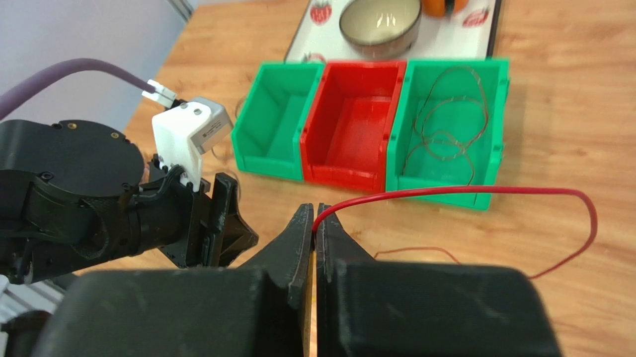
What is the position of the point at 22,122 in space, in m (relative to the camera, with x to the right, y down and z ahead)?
(-0.152, -0.029, 0.165)

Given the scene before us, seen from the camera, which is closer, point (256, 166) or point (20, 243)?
point (20, 243)

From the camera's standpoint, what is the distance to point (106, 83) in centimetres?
72.8

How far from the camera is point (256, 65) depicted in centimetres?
66.2

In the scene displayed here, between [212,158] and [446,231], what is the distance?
41.7 cm

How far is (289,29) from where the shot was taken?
673 millimetres

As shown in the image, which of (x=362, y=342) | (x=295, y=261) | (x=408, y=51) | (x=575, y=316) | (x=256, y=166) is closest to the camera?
(x=362, y=342)

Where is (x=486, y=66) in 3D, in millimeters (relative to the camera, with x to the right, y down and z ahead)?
(211, -136, 388)

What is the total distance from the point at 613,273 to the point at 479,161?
17.5cm

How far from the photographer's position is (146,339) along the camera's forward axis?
0.030 meters

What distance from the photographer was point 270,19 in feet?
2.337

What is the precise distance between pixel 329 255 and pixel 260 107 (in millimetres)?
473

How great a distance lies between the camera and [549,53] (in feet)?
1.478

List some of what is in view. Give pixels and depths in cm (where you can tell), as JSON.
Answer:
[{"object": "red bin", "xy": [355, 130], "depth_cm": 50.6}, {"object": "red cable", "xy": [463, 190]}]

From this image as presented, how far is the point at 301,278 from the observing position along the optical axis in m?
0.072

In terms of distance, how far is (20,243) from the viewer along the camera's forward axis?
0.197 m

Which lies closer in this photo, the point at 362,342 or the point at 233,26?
the point at 362,342

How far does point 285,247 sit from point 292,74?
47.3cm
